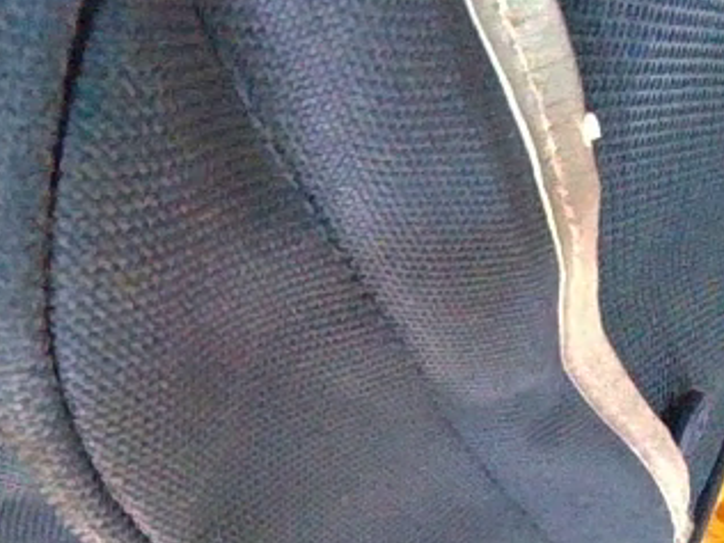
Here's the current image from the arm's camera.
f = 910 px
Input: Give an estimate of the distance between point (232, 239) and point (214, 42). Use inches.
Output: ~0.8 inches
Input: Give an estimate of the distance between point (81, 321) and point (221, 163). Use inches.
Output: ~0.8 inches
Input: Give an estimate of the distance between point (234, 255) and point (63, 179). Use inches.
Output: ~0.8 inches
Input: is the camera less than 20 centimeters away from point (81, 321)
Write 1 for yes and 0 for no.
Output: 1
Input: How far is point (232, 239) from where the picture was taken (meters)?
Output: ~0.088 meters
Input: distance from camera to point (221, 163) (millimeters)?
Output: ~83 millimeters
